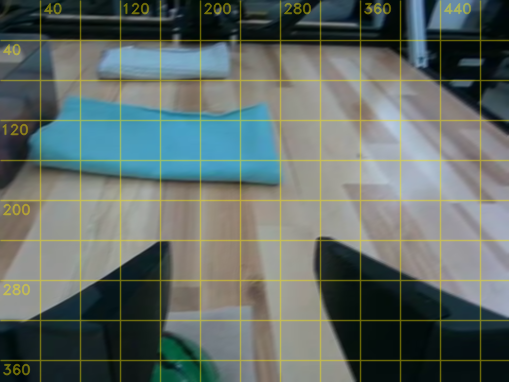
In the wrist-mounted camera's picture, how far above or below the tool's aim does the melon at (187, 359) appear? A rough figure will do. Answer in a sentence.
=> Shift 44 millimetres down to line up.
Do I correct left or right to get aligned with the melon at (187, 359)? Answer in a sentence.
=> The answer is left.
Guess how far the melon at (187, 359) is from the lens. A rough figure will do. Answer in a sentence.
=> I'd say 125 millimetres.
